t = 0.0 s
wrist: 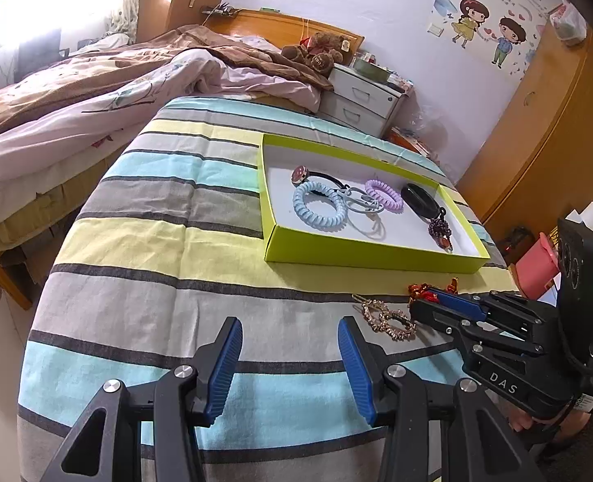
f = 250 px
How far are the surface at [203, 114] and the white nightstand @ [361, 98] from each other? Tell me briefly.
Roughly 1123 mm.
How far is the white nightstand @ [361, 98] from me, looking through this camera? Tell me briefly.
Approximately 1163 mm.
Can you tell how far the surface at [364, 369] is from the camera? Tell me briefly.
I'd estimate 77 mm.
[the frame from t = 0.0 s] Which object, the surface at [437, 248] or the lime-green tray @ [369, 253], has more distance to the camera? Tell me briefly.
It's the surface at [437, 248].
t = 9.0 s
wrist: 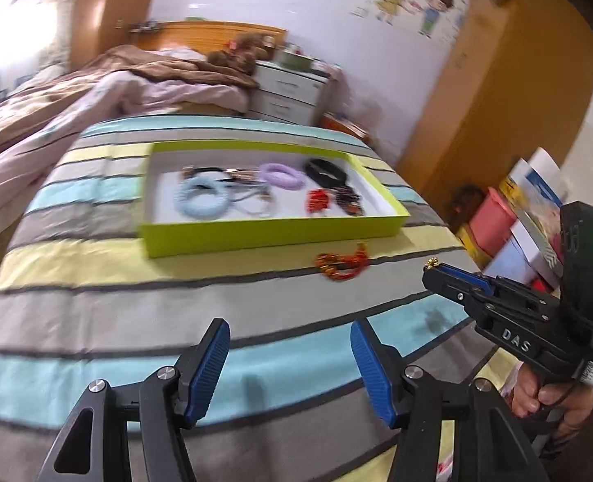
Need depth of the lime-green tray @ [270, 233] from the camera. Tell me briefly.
Looks like 206 mm.
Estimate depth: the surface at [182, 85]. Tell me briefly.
The surface at [182, 85] sits about 827 mm away.
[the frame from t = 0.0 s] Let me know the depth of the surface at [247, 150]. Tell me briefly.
Looks like 286 mm.
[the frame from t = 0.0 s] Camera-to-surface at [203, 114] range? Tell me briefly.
Estimated at 329 mm.
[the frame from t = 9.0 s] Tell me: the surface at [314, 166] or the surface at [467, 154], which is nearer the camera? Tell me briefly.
That's the surface at [314, 166].
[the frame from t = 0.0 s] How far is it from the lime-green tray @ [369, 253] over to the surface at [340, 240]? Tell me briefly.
Best guess: 34 mm.
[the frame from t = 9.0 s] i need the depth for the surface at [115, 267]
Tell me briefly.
Around 155 mm.
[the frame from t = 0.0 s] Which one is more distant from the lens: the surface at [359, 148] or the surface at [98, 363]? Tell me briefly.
It would be the surface at [359, 148].
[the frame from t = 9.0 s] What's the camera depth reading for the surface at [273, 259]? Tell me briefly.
The camera is 211 mm from the surface at [273, 259].
